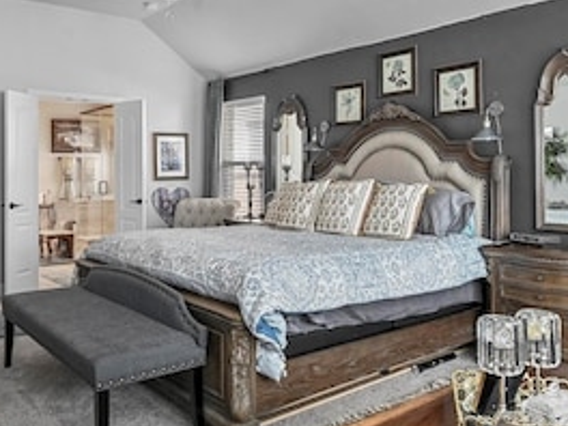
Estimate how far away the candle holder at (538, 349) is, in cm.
178.9
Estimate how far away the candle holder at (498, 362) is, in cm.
175.1
